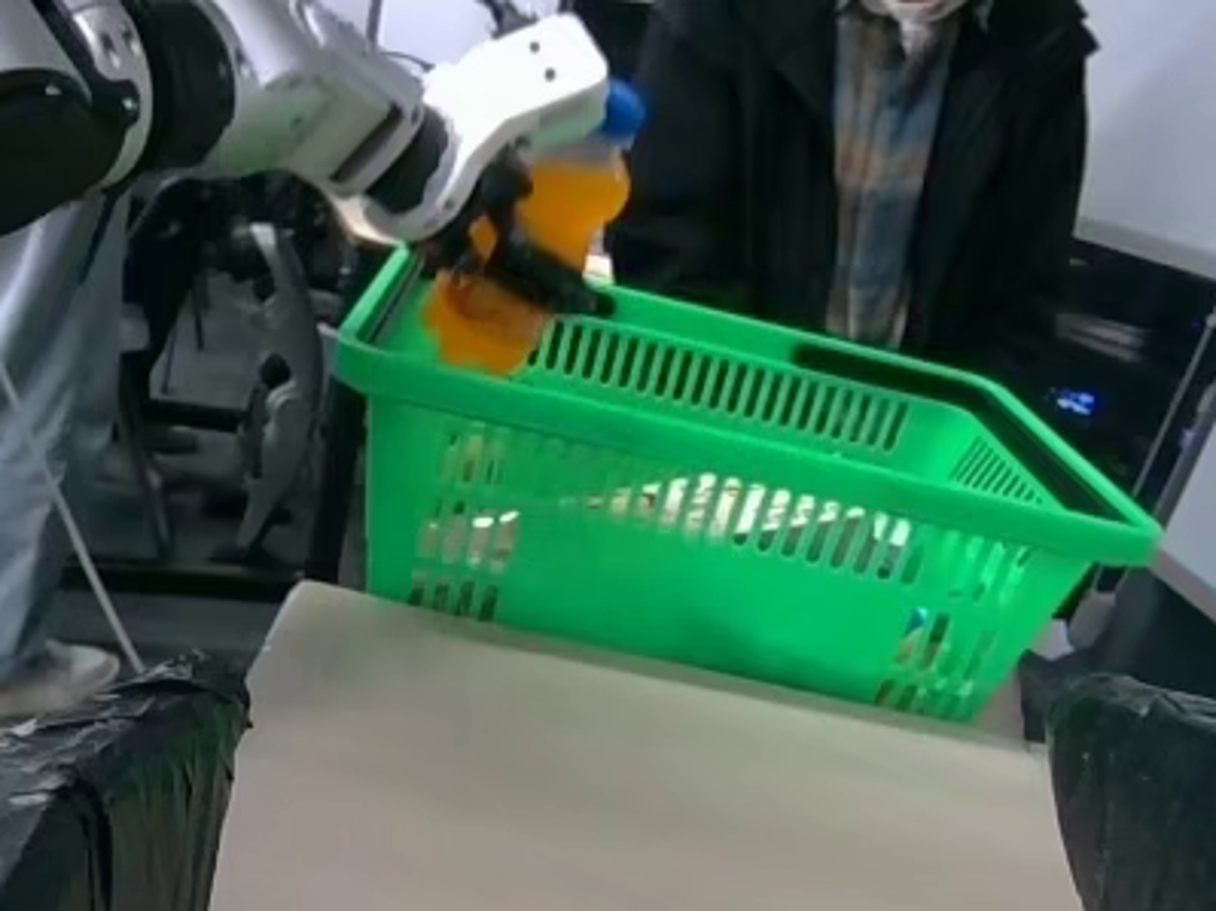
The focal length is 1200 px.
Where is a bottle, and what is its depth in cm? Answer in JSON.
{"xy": [483, 324], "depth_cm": 55.9}
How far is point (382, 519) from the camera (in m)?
0.59
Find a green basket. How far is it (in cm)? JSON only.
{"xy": [699, 485], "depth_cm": 57.8}
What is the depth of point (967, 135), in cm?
96.6
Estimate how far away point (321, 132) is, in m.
0.43
